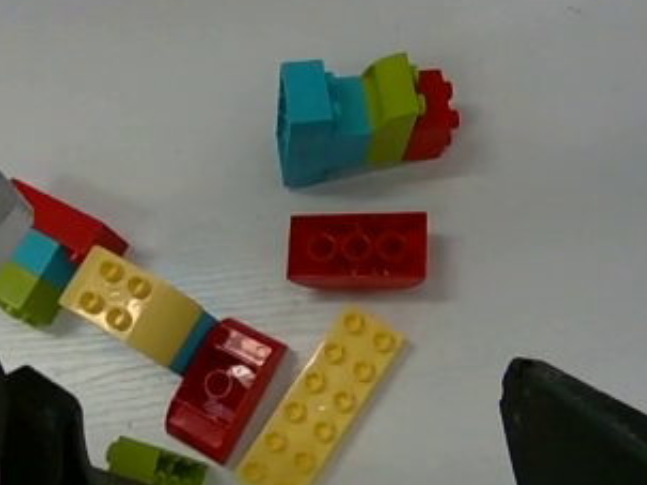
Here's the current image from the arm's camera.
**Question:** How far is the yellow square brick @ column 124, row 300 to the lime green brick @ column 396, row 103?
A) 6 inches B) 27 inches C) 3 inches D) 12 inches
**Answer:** A)

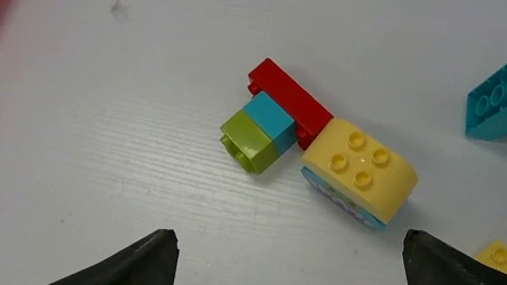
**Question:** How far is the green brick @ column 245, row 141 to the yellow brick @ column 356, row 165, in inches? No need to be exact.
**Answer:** 3 inches

